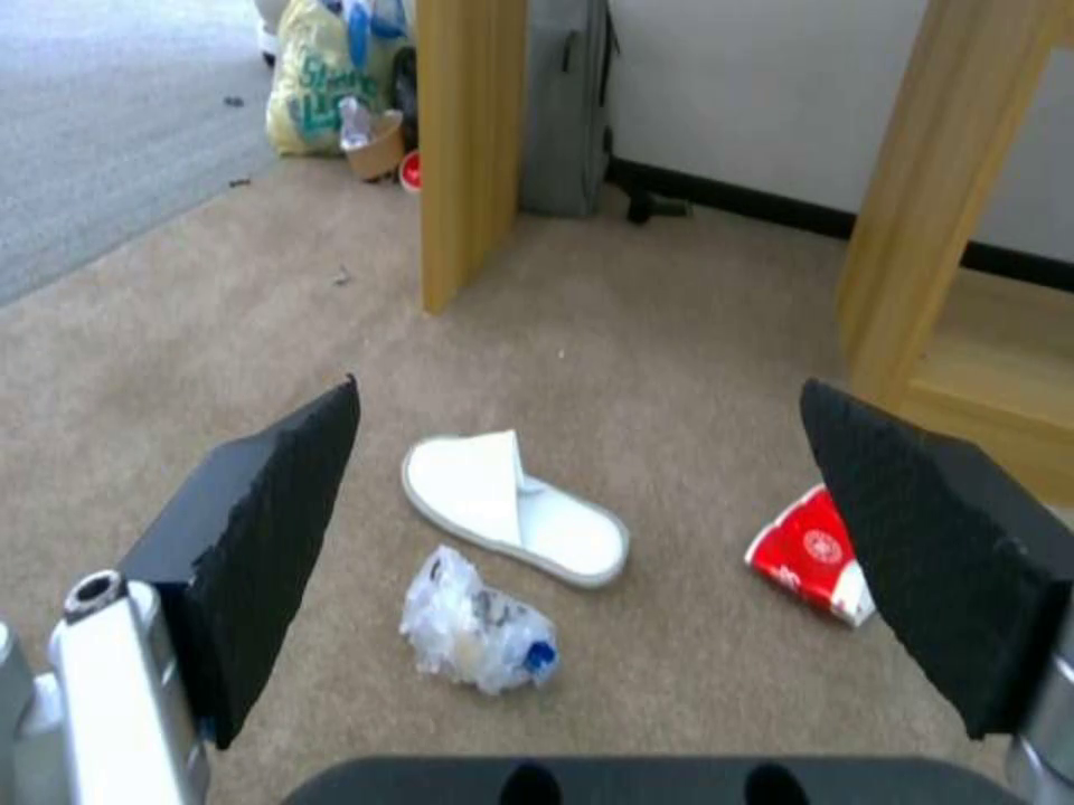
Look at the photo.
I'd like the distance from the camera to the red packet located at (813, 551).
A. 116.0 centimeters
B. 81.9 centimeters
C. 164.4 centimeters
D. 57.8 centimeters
D

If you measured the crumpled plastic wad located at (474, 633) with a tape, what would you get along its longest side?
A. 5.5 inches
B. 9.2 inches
A

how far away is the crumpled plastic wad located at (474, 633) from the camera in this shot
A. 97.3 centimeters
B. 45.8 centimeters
B

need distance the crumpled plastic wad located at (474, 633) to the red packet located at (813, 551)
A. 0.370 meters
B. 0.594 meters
A

